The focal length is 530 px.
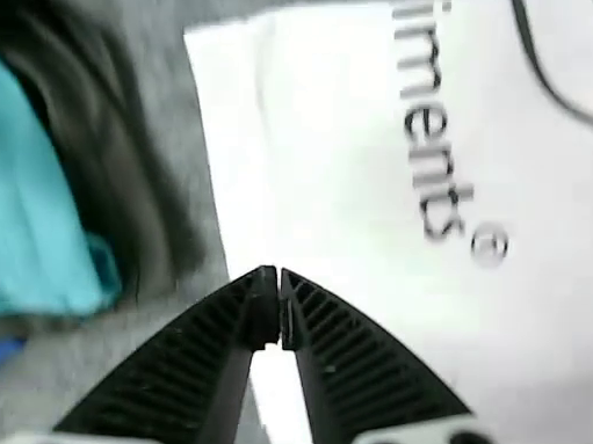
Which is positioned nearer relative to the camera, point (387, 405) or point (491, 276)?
point (387, 405)

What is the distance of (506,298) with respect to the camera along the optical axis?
17.2 cm

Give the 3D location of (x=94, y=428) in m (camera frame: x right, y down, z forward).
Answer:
(-0.030, 0.031, 0.081)

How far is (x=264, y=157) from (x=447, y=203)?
0.061 meters

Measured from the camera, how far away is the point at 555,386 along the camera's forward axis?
17.4 cm

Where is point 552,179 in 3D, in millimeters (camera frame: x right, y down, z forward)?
(82, -14, 168)

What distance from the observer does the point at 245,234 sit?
0.172m

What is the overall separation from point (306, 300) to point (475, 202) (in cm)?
7.8

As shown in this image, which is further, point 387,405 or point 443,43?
point 443,43

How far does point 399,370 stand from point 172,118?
111 mm

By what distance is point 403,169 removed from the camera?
0.554 ft

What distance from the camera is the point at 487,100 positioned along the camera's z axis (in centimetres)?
16.6

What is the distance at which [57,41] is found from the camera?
6.11 inches

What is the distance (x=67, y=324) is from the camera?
15.9 cm

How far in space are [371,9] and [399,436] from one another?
131 mm

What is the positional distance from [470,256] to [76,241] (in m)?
0.118

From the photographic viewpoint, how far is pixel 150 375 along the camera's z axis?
0.093 m

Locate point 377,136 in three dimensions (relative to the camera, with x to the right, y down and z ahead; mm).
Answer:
(26, -28, 168)

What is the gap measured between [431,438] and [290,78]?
0.120 m

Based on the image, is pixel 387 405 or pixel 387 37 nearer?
pixel 387 405

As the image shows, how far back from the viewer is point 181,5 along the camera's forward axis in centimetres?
16.6
